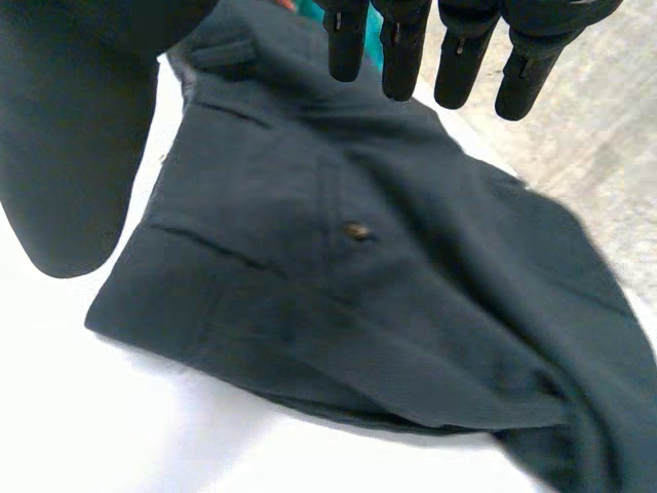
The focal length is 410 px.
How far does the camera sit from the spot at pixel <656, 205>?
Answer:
568 millimeters.
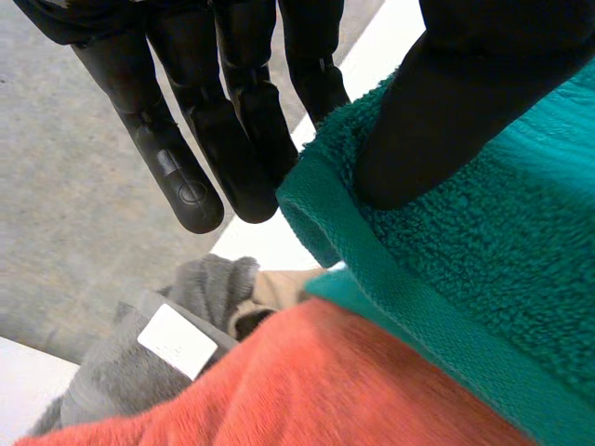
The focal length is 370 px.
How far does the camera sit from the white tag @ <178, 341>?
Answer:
233 millimeters.
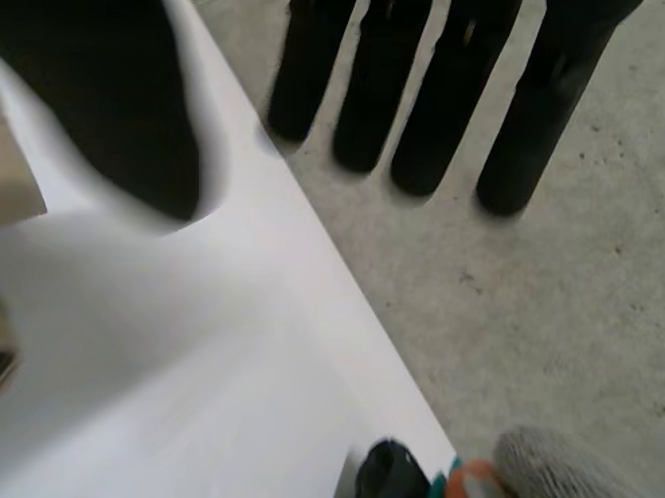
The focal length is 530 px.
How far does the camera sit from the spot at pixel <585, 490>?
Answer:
211 millimeters.
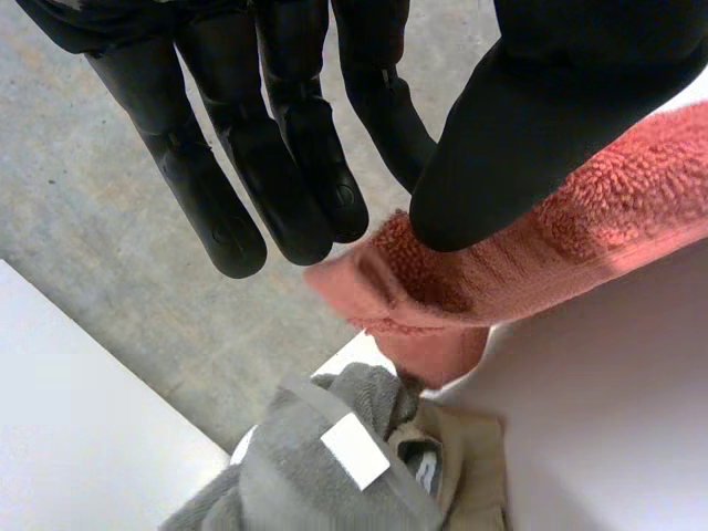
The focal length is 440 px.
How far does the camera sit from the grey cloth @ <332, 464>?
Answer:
305 millimeters.
